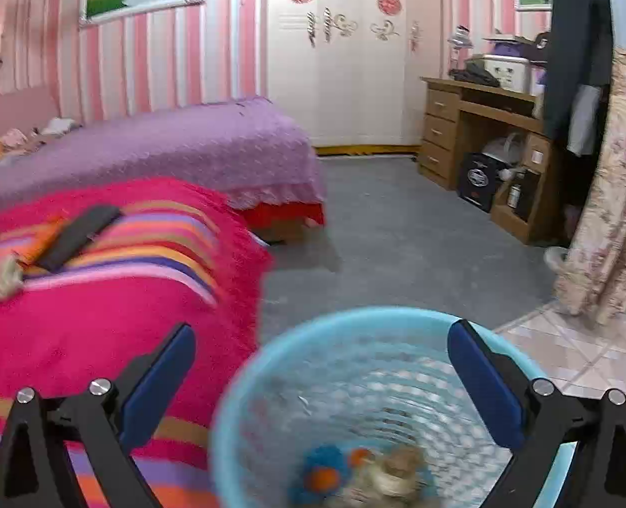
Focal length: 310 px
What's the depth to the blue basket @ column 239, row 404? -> Depth: 0.2 m.
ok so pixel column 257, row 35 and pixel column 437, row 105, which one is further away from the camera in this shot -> pixel column 257, row 35
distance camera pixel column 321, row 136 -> Roughly 2.4 m.
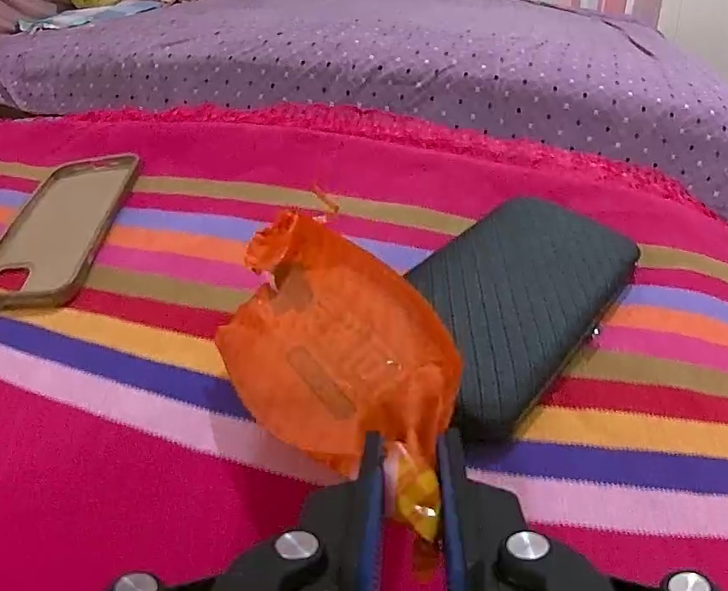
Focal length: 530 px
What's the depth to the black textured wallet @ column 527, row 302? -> Depth: 0.2 m.
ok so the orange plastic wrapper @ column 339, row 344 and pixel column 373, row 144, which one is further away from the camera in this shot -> pixel column 373, row 144
